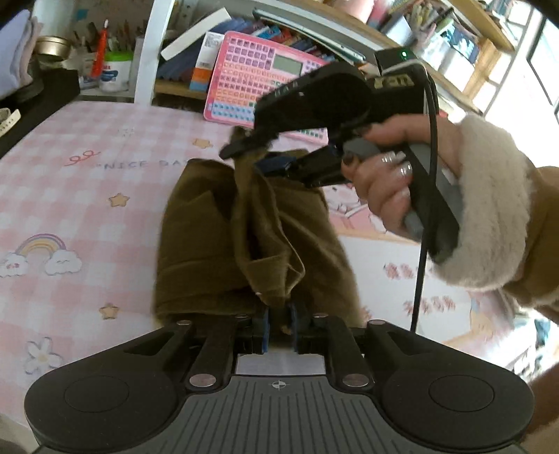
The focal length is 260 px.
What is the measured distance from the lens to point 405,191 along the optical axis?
144mm

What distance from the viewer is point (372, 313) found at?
0.282m

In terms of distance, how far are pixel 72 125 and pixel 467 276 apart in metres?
0.575

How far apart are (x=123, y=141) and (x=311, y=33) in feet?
1.495

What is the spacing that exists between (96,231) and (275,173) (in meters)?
0.197

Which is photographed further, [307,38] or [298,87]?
[307,38]

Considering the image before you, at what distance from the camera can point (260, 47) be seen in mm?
454

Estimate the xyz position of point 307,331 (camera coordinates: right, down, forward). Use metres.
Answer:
(0.011, 0.035, 0.096)

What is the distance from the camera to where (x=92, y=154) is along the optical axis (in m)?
0.298

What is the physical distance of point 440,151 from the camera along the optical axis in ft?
0.434

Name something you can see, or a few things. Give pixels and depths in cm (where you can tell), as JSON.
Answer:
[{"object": "olive-brown corduroy garment", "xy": [216, 251]}, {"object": "pink toy keyboard", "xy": [265, 80], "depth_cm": 49.1}, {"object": "pink checked table mat", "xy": [87, 195], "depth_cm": 24.7}, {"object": "bookshelf", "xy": [349, 38], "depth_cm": 52.7}]

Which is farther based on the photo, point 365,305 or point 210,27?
point 210,27

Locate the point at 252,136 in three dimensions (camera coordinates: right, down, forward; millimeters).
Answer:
(-23, -87, 205)

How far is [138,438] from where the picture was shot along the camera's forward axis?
0.035 meters

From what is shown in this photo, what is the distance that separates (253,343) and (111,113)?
1.757 ft

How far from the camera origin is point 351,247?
0.355 meters

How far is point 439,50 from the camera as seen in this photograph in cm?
43.5
